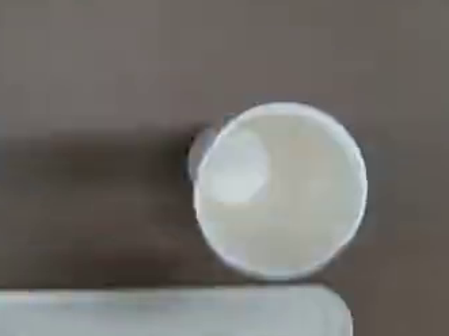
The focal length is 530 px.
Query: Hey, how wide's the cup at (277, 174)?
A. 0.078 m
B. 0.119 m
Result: A
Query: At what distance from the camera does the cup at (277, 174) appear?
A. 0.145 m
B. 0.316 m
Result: B
